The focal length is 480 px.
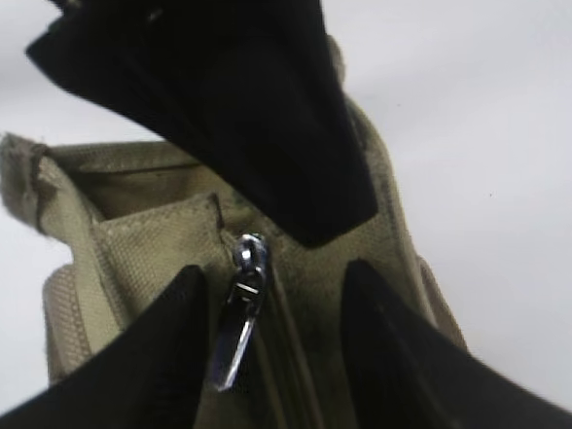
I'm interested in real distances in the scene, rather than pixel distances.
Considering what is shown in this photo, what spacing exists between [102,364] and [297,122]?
0.183ft

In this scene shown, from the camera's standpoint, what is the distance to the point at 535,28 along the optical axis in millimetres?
374

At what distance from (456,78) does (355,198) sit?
0.288 m

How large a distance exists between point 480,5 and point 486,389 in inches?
15.11

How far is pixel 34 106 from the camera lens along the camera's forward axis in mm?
343

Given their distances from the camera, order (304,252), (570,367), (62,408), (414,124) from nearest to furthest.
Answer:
(62,408), (304,252), (570,367), (414,124)

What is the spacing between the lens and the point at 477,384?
7.1 cm

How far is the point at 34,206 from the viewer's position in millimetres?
146

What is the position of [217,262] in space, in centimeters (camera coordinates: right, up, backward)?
(-2.0, -1.4, -13.6)

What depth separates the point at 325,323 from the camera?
134mm

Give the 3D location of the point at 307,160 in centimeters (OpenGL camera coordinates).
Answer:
(0.5, 1.2, -10.1)

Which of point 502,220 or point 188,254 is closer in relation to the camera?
point 188,254

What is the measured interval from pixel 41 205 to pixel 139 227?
0.114 feet

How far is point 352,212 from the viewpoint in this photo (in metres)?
0.113

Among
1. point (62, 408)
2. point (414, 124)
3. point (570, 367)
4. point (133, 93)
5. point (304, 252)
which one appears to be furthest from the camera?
point (414, 124)

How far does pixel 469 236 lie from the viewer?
32.2cm

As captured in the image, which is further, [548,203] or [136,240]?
[548,203]

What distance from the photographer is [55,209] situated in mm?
145

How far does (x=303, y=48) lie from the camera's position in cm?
8.7

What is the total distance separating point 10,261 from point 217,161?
0.271 m

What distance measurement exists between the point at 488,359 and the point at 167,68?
0.929 feet

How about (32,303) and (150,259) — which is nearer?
(150,259)

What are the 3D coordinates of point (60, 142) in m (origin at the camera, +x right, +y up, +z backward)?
(-0.158, 0.051, -0.335)
